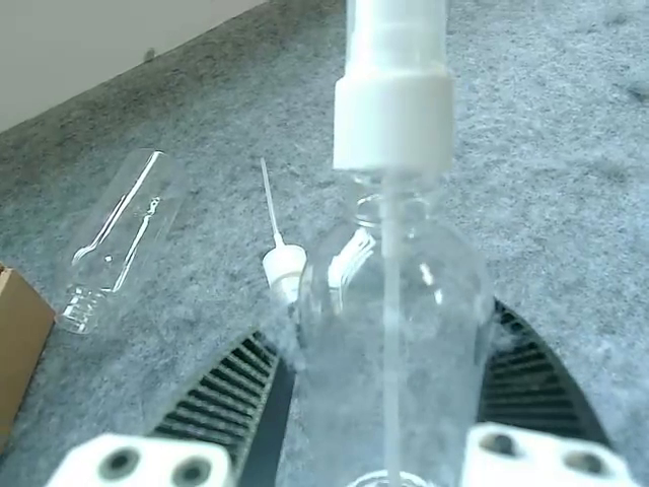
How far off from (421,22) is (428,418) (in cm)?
8.9

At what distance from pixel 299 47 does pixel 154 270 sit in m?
0.259

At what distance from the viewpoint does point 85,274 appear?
0.881 feet

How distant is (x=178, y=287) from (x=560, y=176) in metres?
0.227

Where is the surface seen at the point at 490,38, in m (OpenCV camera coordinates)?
(0.139, -0.171, 0.384)

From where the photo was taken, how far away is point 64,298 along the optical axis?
25.8cm

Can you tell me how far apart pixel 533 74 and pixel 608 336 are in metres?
0.217

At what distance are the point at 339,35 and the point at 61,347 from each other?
34.1 centimetres

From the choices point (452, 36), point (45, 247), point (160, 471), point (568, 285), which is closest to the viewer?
point (160, 471)

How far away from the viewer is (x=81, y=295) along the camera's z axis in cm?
25.8

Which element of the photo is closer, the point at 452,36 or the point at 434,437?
the point at 434,437

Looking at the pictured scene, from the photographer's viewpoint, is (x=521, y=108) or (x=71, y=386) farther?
(x=521, y=108)

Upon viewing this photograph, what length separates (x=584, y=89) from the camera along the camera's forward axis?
0.318 metres

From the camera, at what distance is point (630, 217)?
24.0 centimetres

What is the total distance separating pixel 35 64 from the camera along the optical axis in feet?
1.267

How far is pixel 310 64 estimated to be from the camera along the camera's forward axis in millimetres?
395

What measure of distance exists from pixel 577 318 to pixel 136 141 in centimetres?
31.8

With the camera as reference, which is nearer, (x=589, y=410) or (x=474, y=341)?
(x=589, y=410)

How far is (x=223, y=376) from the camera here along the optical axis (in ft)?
0.336

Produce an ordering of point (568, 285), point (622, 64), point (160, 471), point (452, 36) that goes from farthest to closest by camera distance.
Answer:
point (452, 36) → point (622, 64) → point (568, 285) → point (160, 471)

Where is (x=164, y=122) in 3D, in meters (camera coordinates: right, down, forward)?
(-0.127, -0.096, 0.366)

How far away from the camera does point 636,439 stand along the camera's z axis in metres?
0.172

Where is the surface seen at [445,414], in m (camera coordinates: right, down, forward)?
(0.029, 0.041, 0.109)
